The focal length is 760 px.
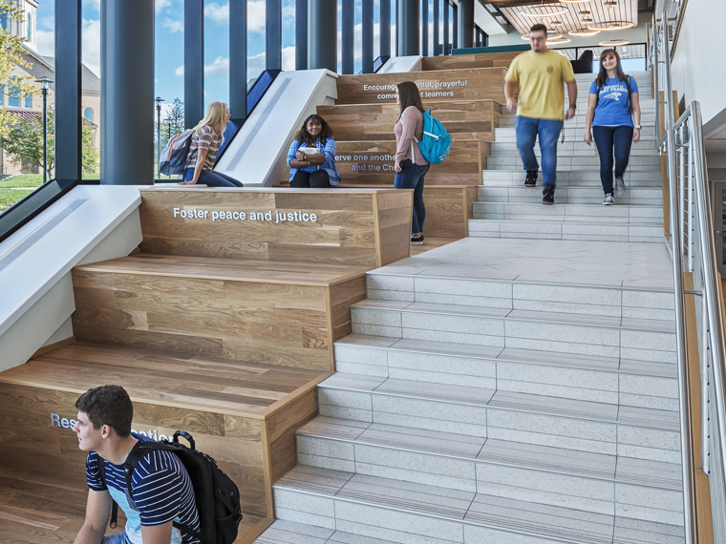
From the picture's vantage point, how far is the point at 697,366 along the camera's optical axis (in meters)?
3.32

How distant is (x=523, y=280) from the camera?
4.22m

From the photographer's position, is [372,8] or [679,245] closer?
[679,245]

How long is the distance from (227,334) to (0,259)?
156 cm

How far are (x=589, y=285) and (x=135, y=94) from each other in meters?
3.37

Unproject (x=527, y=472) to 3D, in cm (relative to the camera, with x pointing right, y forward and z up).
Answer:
(66, 315, -81)

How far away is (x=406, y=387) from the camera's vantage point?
12.2 ft

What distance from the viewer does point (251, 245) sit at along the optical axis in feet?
16.5

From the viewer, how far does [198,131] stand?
581 cm

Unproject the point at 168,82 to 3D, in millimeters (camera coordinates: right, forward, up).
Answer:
(-1781, 6828, 1740)

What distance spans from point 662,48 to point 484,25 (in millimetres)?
21207

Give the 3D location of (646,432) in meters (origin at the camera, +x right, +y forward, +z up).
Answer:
(1.15, 3.23, -0.66)

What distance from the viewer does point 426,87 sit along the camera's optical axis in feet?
28.1

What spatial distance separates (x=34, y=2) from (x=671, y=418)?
5738 mm

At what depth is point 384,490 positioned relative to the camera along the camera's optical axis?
3234 mm

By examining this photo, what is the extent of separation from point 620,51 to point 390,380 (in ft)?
83.3

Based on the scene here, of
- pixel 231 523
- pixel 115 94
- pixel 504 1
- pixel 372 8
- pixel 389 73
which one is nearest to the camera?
pixel 231 523

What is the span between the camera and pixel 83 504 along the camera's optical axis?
3367 millimetres

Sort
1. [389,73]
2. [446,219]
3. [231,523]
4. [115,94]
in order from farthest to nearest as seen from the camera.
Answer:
[389,73], [446,219], [115,94], [231,523]

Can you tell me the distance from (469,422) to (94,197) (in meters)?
3.21

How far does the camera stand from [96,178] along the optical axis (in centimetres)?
567

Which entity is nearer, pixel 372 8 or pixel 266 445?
pixel 266 445
